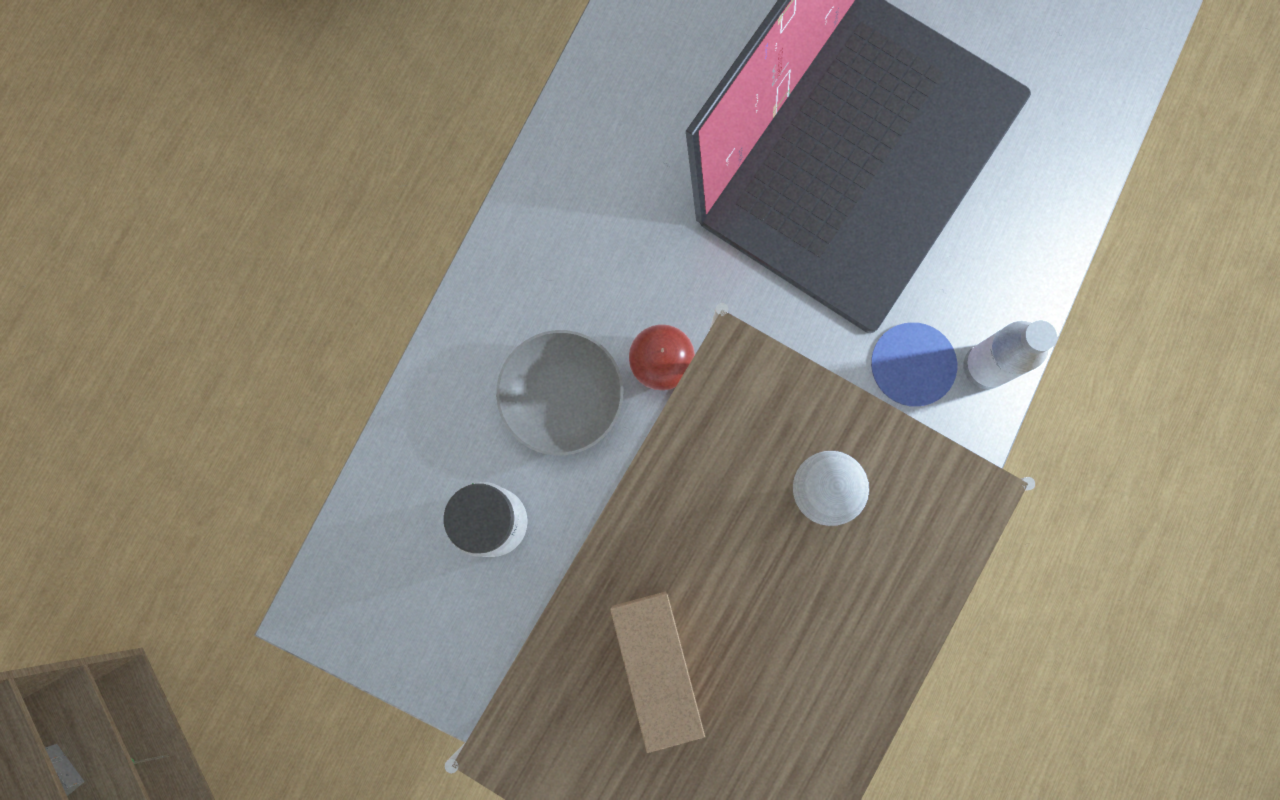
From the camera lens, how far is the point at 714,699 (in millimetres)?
775

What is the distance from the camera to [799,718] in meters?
0.773

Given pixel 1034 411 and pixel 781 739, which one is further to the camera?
pixel 1034 411

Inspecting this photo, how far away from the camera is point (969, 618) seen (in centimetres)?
187.7

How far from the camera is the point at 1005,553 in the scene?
6.218ft

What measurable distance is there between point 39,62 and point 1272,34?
2.497 metres

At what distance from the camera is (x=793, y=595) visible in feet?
2.582

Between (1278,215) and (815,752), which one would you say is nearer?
(815,752)

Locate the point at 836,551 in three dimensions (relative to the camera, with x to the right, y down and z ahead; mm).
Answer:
(153, 118, 792)

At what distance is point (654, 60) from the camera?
117.3 centimetres

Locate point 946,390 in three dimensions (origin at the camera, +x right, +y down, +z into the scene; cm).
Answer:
(33.5, -1.0, 110.8)

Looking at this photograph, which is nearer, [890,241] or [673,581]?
[673,581]

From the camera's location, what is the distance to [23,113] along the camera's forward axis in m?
2.038

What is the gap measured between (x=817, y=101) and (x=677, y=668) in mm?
704

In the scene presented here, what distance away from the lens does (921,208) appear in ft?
3.714

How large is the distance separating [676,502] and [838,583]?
14.0 cm

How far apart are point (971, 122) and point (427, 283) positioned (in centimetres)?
115.0
